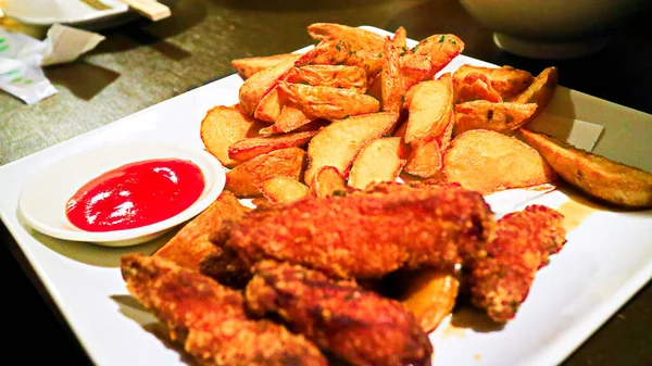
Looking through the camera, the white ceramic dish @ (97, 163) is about 35.4 centimeters away.
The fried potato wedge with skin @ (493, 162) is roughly 2.6 centimeters across.
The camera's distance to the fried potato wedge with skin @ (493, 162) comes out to 33.0 centimeters.
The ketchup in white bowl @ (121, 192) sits 32.8 centimeters from the camera.
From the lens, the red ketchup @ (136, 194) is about 32.6 centimeters away.
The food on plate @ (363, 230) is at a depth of 25.0 centimeters.
